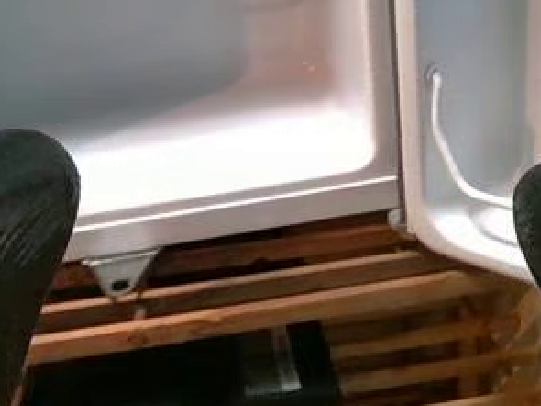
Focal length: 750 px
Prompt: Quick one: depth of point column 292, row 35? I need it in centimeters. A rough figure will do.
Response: 62 cm

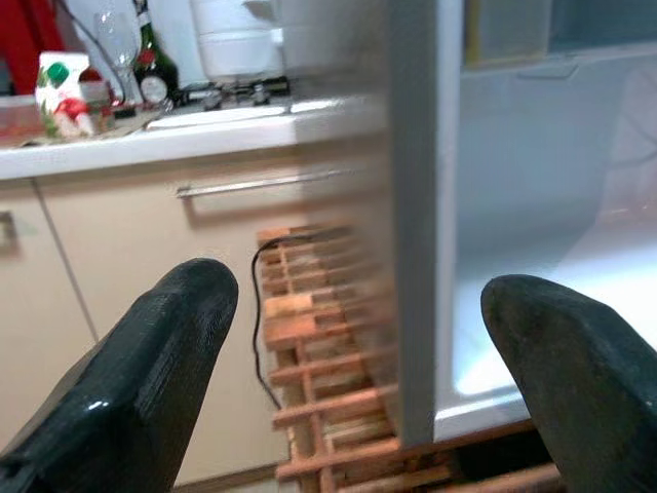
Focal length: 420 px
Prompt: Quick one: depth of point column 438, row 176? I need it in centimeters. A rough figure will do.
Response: 20 cm

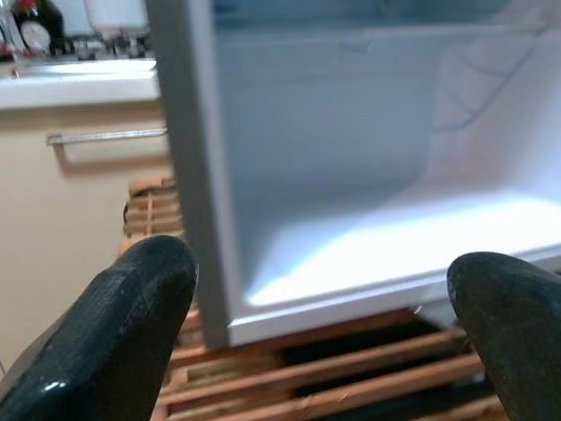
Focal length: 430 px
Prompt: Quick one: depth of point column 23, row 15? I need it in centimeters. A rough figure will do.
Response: 90 cm

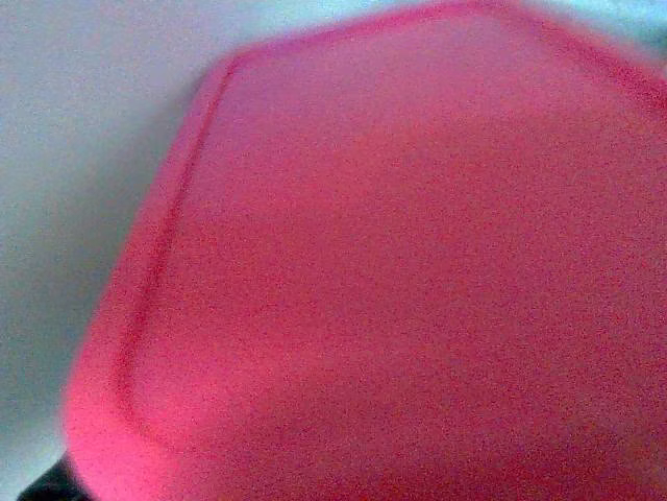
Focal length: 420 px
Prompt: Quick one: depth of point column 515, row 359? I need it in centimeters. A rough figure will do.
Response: 6 cm

